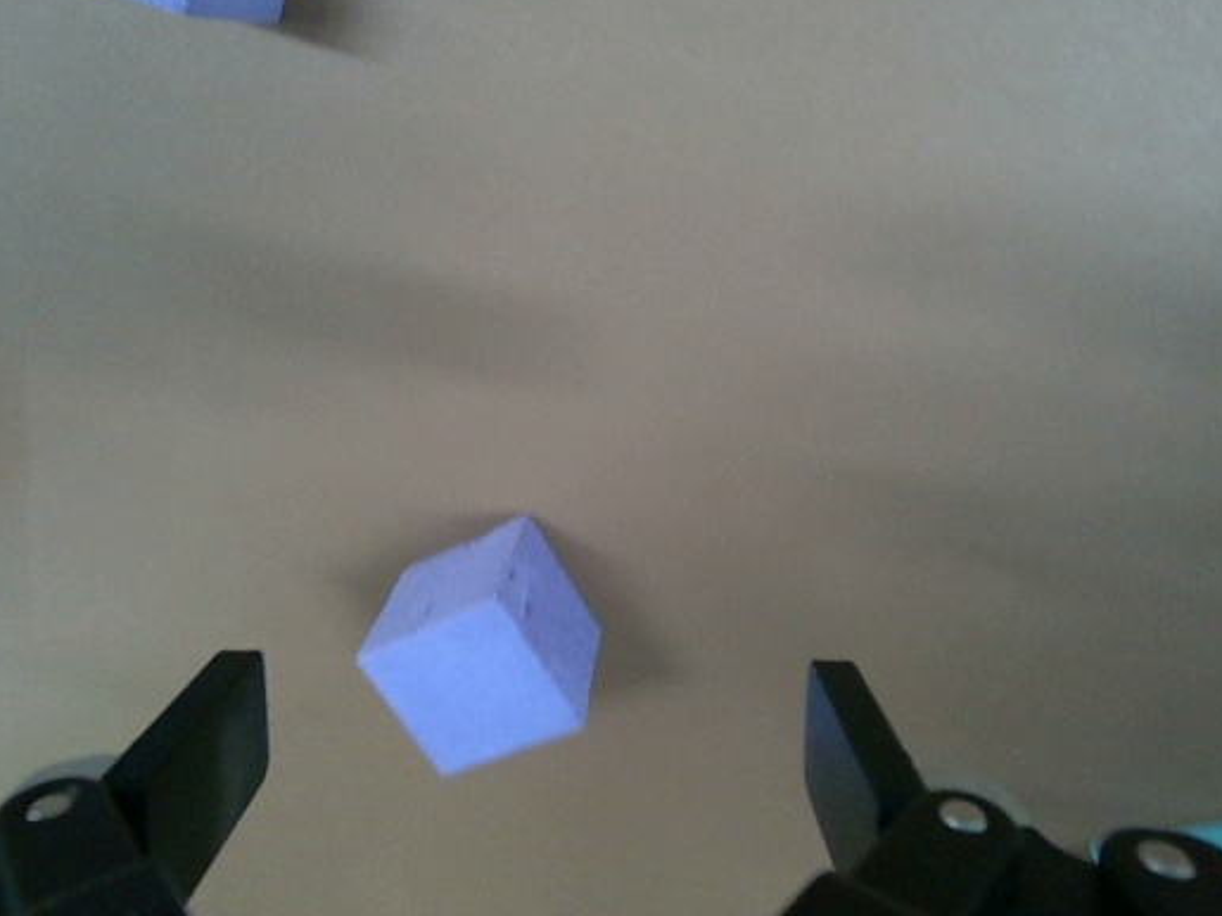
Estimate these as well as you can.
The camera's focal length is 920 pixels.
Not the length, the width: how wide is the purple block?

3.3 inches

